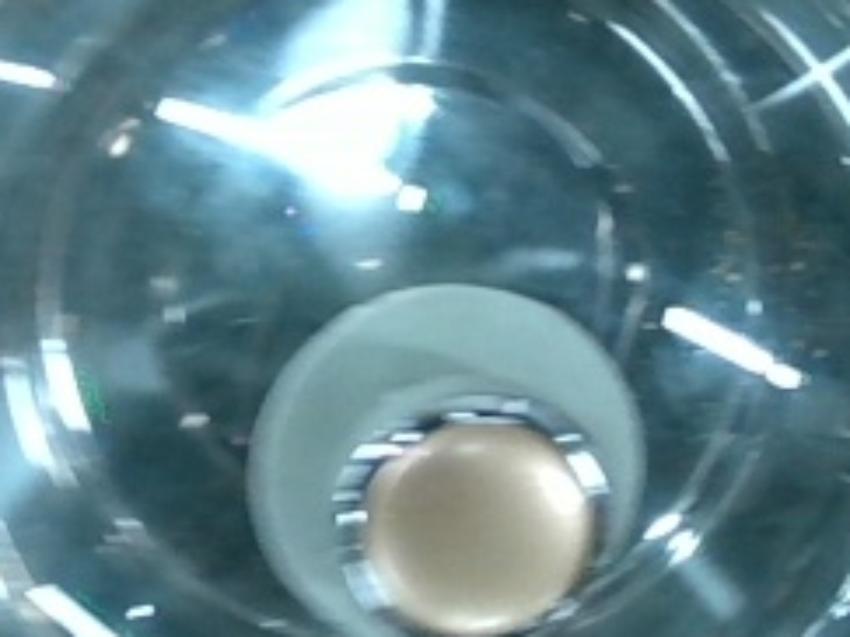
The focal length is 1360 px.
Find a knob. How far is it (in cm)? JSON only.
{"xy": [480, 526], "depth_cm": 21.3}
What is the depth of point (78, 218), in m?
0.308
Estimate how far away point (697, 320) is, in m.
0.318
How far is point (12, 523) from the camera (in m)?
0.305
